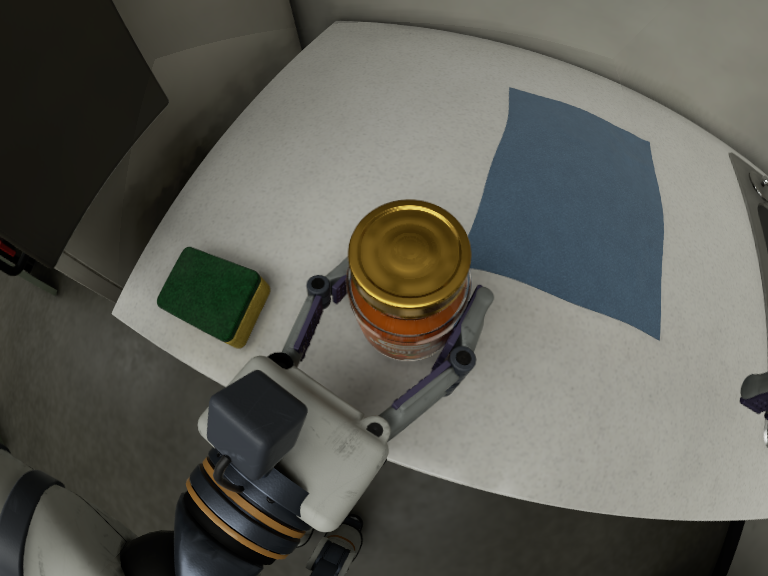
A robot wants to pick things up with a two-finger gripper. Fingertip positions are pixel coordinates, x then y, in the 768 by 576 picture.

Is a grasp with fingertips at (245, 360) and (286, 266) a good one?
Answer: No

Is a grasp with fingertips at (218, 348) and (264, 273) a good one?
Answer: Yes

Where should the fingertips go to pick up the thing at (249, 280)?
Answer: [[196, 341], [237, 258]]

